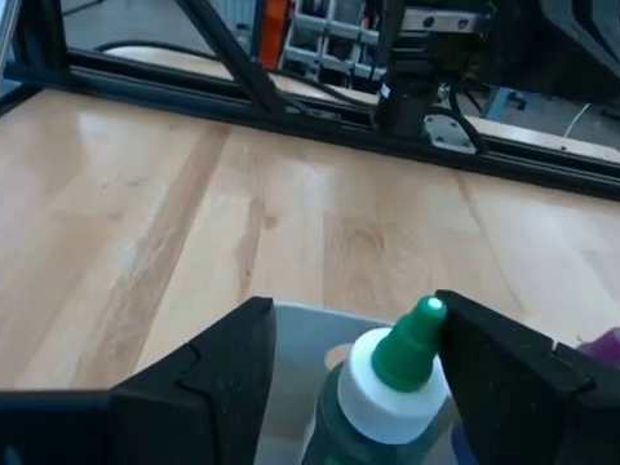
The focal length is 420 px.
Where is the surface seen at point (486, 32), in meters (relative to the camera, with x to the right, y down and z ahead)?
(0.099, -0.111, 0.231)

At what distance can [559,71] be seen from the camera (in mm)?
207

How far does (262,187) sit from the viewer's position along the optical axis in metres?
0.348

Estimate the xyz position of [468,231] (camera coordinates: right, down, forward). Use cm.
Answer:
(13.6, -0.1, 35.7)

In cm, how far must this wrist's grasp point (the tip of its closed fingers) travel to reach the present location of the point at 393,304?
17.0

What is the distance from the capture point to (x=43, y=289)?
0.226 meters

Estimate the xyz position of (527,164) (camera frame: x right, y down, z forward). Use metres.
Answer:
(0.240, -0.075, 0.455)

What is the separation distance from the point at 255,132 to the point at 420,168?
175 mm

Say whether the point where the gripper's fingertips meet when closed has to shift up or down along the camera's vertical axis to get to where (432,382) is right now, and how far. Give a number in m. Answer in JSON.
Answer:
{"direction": "down", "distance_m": 0.019}

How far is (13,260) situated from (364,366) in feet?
0.736

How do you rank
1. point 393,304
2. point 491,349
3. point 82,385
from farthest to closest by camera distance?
point 393,304 > point 82,385 > point 491,349

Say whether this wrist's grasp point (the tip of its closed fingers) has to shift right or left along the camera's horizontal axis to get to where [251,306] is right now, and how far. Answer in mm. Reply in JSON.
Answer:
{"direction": "left", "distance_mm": 25}

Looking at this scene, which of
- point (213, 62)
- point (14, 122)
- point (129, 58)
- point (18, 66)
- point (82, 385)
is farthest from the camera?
point (213, 62)

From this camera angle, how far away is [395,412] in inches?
3.91

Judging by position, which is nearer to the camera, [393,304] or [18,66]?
[393,304]

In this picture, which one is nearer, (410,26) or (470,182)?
(410,26)

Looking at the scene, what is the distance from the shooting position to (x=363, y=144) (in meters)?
0.436

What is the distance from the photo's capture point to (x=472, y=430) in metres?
0.086

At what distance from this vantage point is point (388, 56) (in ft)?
0.791

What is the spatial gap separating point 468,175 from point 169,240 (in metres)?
0.321

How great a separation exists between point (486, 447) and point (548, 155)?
20.01 inches

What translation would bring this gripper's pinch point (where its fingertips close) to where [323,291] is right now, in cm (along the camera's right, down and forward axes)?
(-0.3, 1.8, 15.8)

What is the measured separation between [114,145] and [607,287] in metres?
0.426

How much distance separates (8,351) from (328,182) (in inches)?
10.20

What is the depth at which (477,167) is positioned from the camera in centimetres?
44.9

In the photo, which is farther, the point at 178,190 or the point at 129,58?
the point at 129,58

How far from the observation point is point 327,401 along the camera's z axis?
0.388ft
